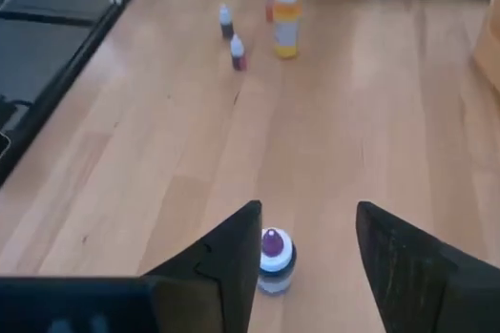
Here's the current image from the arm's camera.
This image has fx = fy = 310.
Query: What move in the plane at right angles to the fingers makes the tool tip face the tiny bottle seen at 238,52 head-on?
Result: 2.5 inches to the left; 2.3 inches up
Query: How far is the tiny bottle seen at 238,52 in front of your fingers, counting only the direction they point?
Result: 13.0 inches
Query: Teleop check — nudging the hand 20 inches forward, would it still be short of the yellow bottle seen at 291,18?
Result: no
